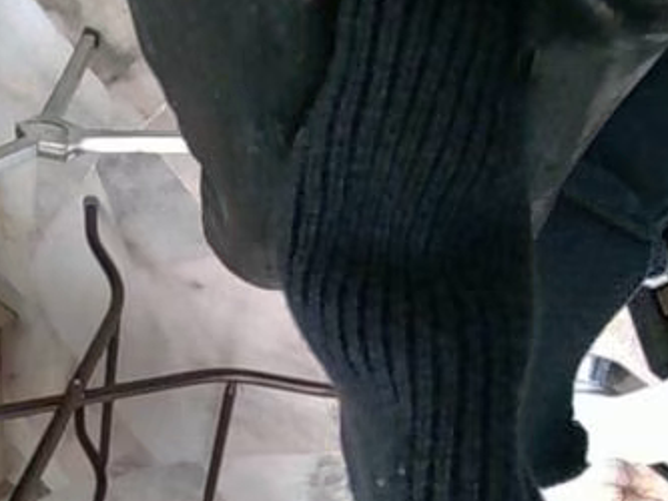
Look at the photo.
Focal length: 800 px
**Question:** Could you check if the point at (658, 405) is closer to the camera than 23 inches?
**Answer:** yep

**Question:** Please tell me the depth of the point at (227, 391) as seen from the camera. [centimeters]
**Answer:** Approximately 114.1 centimeters.

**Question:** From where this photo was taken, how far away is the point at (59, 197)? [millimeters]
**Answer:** It's 1358 millimeters away.

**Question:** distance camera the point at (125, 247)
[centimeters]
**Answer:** Somewhere near 131.7 centimeters.

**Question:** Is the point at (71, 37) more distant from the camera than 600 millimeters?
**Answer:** yep

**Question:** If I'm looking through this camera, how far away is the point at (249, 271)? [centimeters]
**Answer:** Roughly 8.5 centimeters from the viewpoint.

